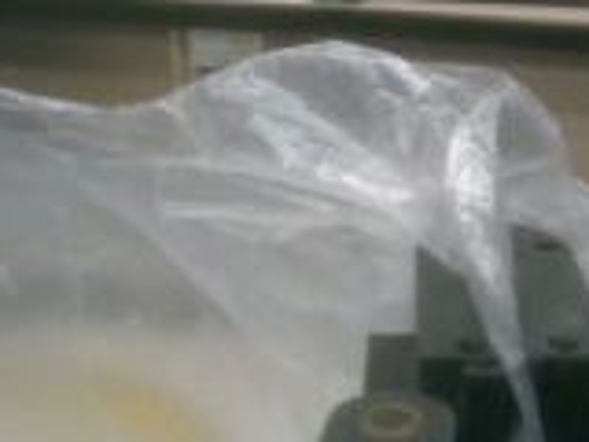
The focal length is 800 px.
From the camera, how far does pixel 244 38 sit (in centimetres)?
175.6

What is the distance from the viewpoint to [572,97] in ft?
5.135

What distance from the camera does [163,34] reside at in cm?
183.7

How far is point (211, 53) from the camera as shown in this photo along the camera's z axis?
179.7 centimetres

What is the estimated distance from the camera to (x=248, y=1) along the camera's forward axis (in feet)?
4.986

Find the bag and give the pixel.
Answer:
[97,274]

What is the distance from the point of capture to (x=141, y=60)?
6.200 feet

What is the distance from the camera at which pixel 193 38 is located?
71.26 inches
